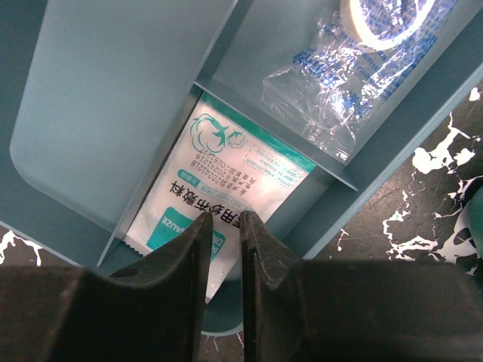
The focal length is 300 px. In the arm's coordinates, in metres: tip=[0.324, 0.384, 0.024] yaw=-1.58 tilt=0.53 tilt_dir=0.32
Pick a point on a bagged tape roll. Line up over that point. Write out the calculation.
Bagged tape roll: pixel (379, 24)
Where the gripper would land: (225, 217)
Gap right in the picture ≈ 0.054 m
Gap up in the picture ≈ 0.085 m
Picture right, in the arm's axes = (cos(yaw), sin(yaw)) = (cos(-1.58), sin(-1.58)) = (-0.009, -1.000)
Picture up, in the arm's axes = (-sin(yaw), cos(yaw)) = (1.000, -0.009)
Move = gap right × picture right + gap up × picture up = 0.054 × (-0.009, -1.000) + 0.085 × (1.000, -0.009) = (0.085, -0.055) m
Goal = tip + move = (0.324, 0.384) + (0.085, -0.055) = (0.409, 0.329) m
Distance to move = √(0.085² + (-0.055)²) = 0.101 m
Lined up before the move (within 0.02 m)? 0.101 ≥ 0.02, so no
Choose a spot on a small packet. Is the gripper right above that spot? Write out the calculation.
Small packet: pixel (227, 167)
Where the gripper would land: (225, 217)
Gap right in the picture ≈ 0.000 m
Gap up in the picture ≈ 0.025 m
Picture right, in the arm's axes = (cos(yaw), sin(yaw)) = (cos(-1.58), sin(-1.58)) = (-0.009, -1.000)
Picture up, in the arm's axes = (-sin(yaw), cos(yaw)) = (1.000, -0.009)
Move = gap right × picture right + gap up × picture up = 0.000 × (-0.009, -1.000) + 0.025 × (1.000, -0.009) = (0.025, 0.000) m
Goal = tip + move = (0.324, 0.384) + (0.025, 0.000) = (0.349, 0.384) m
Distance to move = √(0.025² + 0.000²) = 0.025 m
Lined up (within 0.02 m)? 0.025 ≥ 0.02, so no
